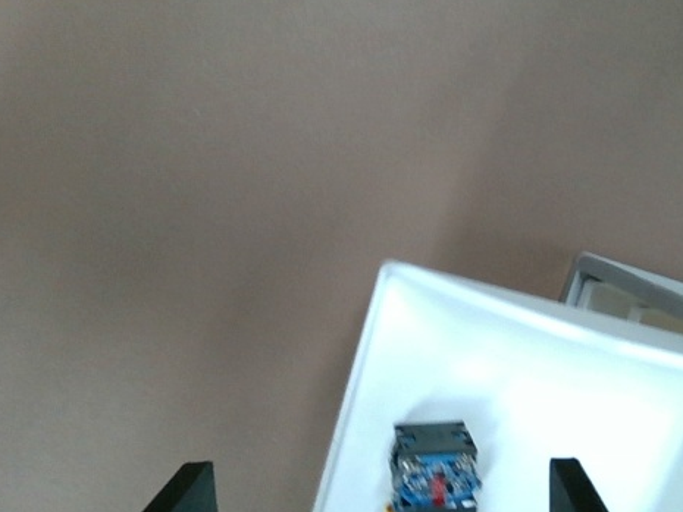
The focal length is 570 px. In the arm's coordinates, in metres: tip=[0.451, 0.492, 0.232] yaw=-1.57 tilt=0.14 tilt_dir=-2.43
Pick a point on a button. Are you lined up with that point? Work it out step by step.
Button: at (434, 502)
Going straight down, the gripper lands at: (374, 367)
Gap right in the image ≈ 0.022 m
Gap up in the image ≈ -0.052 m
Image right, in the arm's axes = (cos(yaw), sin(yaw)) = (cos(-1.57), sin(-1.57)) = (0.001, -1.000)
Image up, in the arm's axes = (-sin(yaw), cos(yaw)) = (1.000, 0.001)
Move = gap right · image right + gap up · image up = 0.022 · (0.001, -1.000) + (-0.052) · (1.000, 0.001) = (-0.052, -0.022) m
Goal = tip + move = (0.451, 0.492) + (-0.052, -0.022) = (0.399, 0.470) m
Distance to move = √((-0.052)² + (-0.022)²) = 0.056 m
Lined up (within 0.02 m)? 0.056 ≥ 0.02, so no
